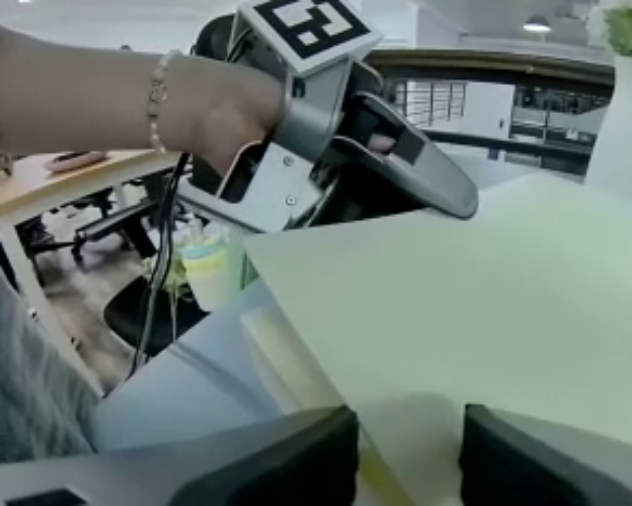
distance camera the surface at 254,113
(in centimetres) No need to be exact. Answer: 18 cm
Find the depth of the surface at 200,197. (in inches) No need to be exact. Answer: 7 in
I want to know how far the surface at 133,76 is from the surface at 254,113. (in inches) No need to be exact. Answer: 3 in
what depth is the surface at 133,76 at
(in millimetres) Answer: 181 mm
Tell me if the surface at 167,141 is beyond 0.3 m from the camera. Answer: no
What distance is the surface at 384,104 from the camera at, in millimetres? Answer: 179 mm
